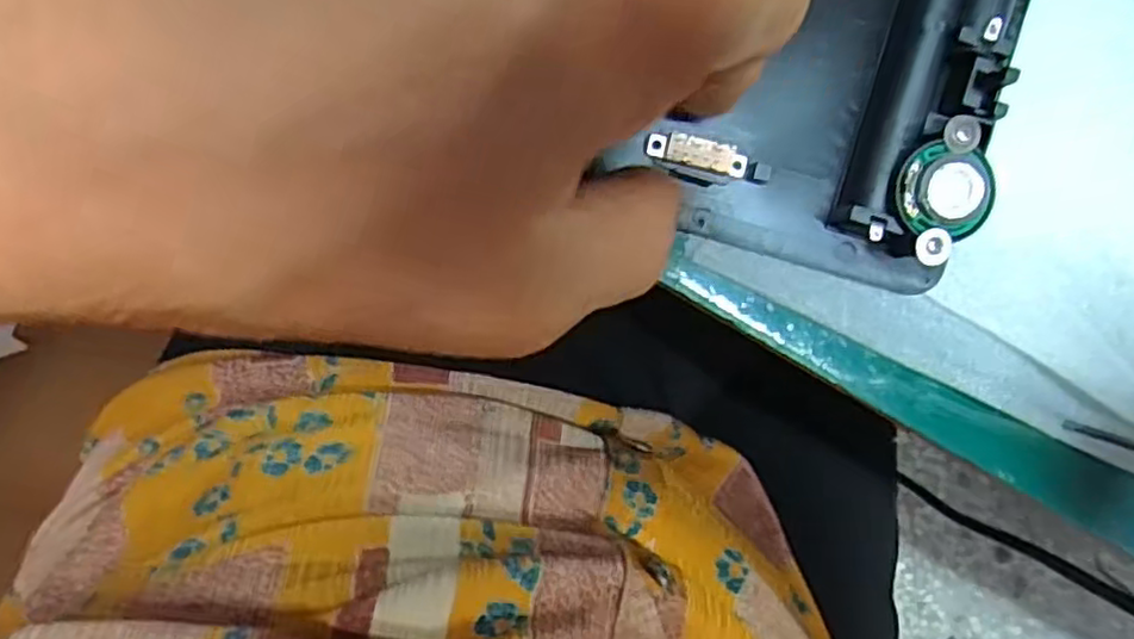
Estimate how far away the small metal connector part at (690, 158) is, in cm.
18.5
